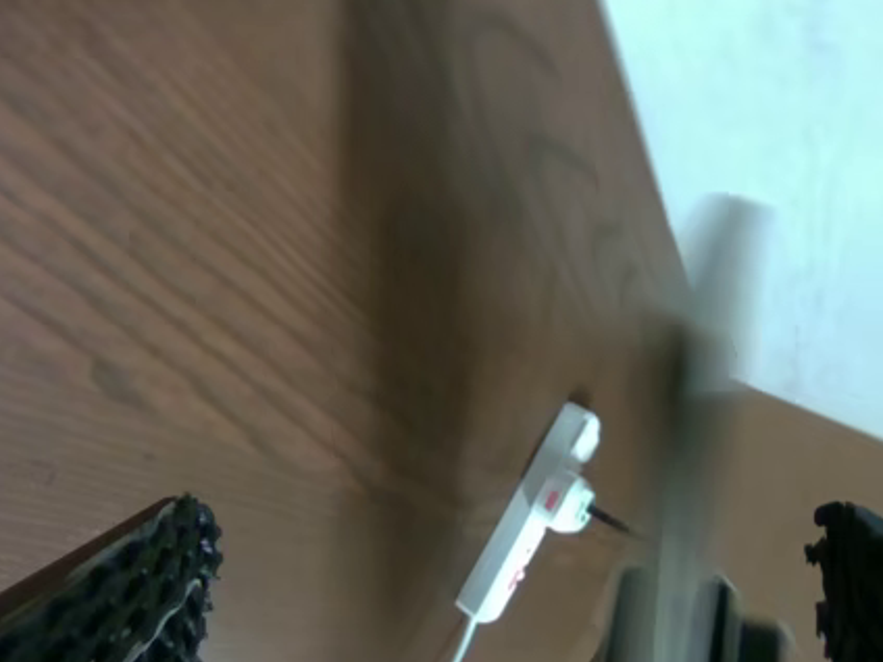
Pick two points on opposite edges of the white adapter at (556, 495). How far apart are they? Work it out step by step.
True size ≈ 20.4 cm
Endpoints: (489, 621), (596, 421)
Apparent size = √((596 - 489)² + (621 - 421)²) = 227 px
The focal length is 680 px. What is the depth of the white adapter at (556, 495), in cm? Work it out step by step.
Distance = focal length × true size / apparent size = 680 × 20.4 / 227 = 61.1 cm
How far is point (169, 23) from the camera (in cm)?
23.7
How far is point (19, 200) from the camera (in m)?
0.218
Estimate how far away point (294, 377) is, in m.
0.345
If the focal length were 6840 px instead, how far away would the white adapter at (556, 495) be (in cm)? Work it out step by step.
Distance = focal length × true size / apparent size = 6840 × 20.4 / 227 = 614.7 cm
